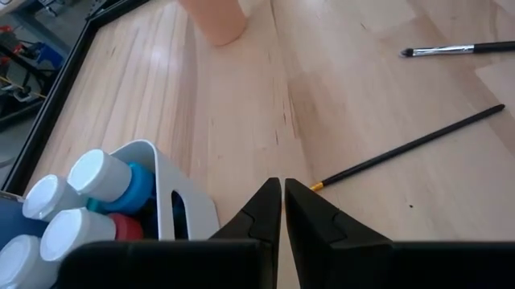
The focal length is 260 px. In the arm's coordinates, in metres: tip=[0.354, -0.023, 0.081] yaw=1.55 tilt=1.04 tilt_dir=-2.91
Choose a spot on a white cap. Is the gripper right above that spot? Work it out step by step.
White cap: pixel (47, 191)
Going straight down, the gripper lands at: (325, 247)
Error right in the picture ≈ -0.141 m
Error up in the picture ≈ 0.019 m
Picture right, in the arm's axes = (cos(yaw), sin(yaw)) = (cos(1.55), sin(1.55)) = (0.021, 1.000)
Picture up, in the arm's axes = (-sin(yaw), cos(yaw)) = (-1.000, 0.021)
Move = error right * picture right + error up * picture up = -0.141 * (0.021, 1.000) + 0.019 * (-1.000, 0.021) = (-0.022, -0.141) m
New position = tip + move = (0.354, -0.023) + (-0.022, -0.141) = (0.332, -0.164) m
Distance to move = sqrt((-0.022)^2 + (-0.141)^2) = 0.143 m
Lined up (within 0.02 m)? 0.143 >= 0.02, so no
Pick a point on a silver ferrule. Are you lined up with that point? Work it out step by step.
Silver ferrule: pixel (459, 49)
Going straight down, the gripper lands at: (325, 247)
Error right in the picture ≈ 0.130 m
Error up in the picture ≈ 0.136 m
Picture right, in the arm's axes = (cos(yaw), sin(yaw)) = (cos(1.55), sin(1.55)) = (0.021, 1.000)
Picture up, in the arm's axes = (-sin(yaw), cos(yaw)) = (-1.000, 0.021)
Move = error right * picture right + error up * picture up = 0.130 * (0.021, 1.000) + 0.136 * (-1.000, 0.021) = (-0.133, 0.133) m
New position = tip + move = (0.354, -0.023) + (-0.133, 0.133) = (0.221, 0.110) m
Distance to move = sqrt((-0.133)^2 + 0.133^2) = 0.188 m
Lined up (within 0.02 m)? 0.188 >= 0.02, so no
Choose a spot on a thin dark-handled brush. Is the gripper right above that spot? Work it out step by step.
Thin dark-handled brush: pixel (485, 113)
Going straight down, the gripper lands at: (325, 247)
Error right in the picture ≈ 0.121 m
Error up in the picture ≈ 0.074 m
Picture right, in the arm's axes = (cos(yaw), sin(yaw)) = (cos(1.55), sin(1.55)) = (0.021, 1.000)
Picture up, in the arm's axes = (-sin(yaw), cos(yaw)) = (-1.000, 0.021)
Move = error right * picture right + error up * picture up = 0.121 * (0.021, 1.000) + 0.074 * (-1.000, 0.021) = (-0.071, 0.123) m
New position = tip + move = (0.354, -0.023) + (-0.071, 0.123) = (0.283, 0.100) m
Distance to move = sqrt((-0.071)^2 + 0.123^2) = 0.142 m
Lined up (within 0.02 m)? 0.142 >= 0.02, so no
